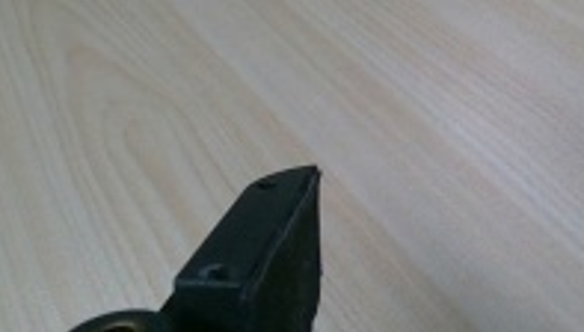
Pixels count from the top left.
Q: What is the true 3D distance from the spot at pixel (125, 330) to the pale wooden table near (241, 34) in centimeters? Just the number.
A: 15.8
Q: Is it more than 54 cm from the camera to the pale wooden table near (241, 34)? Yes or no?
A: No
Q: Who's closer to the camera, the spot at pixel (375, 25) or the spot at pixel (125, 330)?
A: spot at pixel (125, 330)
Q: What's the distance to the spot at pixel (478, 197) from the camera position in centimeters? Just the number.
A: 15.4
